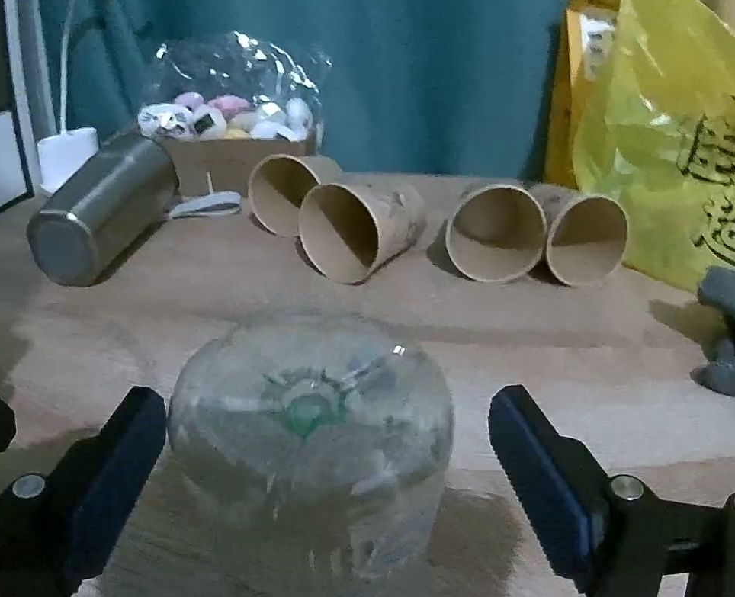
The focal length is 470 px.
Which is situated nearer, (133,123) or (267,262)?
(267,262)

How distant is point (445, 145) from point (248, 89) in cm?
25.0

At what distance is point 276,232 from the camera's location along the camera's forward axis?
1.328 feet

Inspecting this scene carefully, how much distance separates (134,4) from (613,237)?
61.2cm

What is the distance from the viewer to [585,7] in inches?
14.76

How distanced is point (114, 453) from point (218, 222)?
14.93 inches

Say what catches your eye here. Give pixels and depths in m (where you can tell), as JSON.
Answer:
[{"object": "white lamp", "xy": [67, 158], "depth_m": 0.507}, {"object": "clear plastic cup", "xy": [311, 449]}, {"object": "round wooden table", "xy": [679, 489], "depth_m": 0.169}, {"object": "steel tumbler", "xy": [97, 220], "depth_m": 0.303}]

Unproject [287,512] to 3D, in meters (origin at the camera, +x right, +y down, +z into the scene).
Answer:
(-0.014, 0.041, 0.081)

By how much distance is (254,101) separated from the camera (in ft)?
1.616

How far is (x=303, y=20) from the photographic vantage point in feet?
1.632

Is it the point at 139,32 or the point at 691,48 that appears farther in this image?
the point at 139,32

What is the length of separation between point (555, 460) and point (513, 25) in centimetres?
50.5

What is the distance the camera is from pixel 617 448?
0.642ft

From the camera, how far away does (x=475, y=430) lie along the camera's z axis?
0.703 ft

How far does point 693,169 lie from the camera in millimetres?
308

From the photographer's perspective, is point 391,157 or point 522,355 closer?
point 522,355

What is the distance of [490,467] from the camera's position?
0.638 ft

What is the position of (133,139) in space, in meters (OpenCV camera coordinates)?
(-0.218, -0.148, 0.383)
